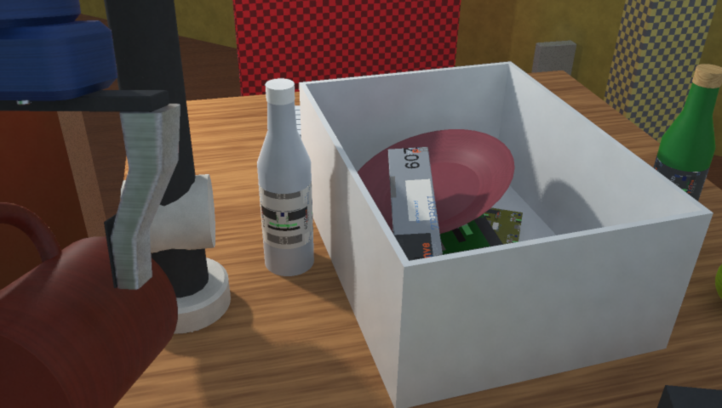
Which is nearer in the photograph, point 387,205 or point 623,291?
point 623,291

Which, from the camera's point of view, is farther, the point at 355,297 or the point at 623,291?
the point at 355,297

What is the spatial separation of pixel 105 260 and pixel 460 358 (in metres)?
0.39

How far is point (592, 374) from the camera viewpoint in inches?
26.71

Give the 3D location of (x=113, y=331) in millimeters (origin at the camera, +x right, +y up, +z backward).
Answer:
(-107, -55, -292)

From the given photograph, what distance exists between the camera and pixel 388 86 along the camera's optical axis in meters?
0.90

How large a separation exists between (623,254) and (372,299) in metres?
0.24

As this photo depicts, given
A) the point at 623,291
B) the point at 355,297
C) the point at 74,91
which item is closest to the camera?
the point at 74,91

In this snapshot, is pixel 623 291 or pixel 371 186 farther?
pixel 371 186

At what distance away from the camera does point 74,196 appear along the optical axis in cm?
125.8

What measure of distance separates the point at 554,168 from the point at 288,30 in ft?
5.82

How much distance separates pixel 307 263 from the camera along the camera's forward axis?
2.656ft

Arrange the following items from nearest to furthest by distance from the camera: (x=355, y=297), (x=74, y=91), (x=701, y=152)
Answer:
(x=74, y=91)
(x=355, y=297)
(x=701, y=152)

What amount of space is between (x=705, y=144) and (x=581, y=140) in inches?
5.49

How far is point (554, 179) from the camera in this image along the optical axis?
0.86m

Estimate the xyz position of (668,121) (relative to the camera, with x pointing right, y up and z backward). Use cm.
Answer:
(115.6, 31.2, -254.6)

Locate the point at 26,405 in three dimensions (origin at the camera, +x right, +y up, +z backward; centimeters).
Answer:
(-12.9, -7.8, -26.1)

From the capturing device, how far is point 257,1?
2375 mm

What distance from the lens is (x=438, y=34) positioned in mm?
2600

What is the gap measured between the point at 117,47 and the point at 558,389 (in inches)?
20.51

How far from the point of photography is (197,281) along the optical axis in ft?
2.36

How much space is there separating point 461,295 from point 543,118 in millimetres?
373

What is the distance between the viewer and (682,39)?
2368 mm
